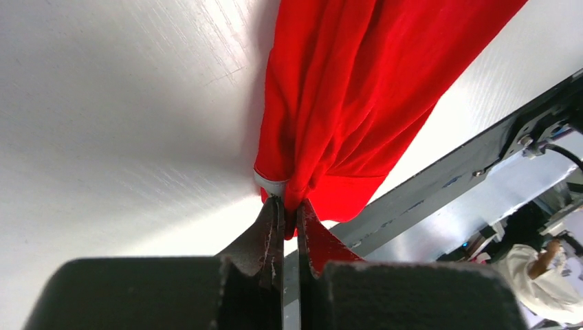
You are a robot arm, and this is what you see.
Point to a red cloth, then give the depth in cm. Not visible? Then just say "skip". Answer: (344, 89), 11 cm
Is the gap between the camera and pixel (237, 105) smaller than 8.1 cm? Return a boolean. Answer: False
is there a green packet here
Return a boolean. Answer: False
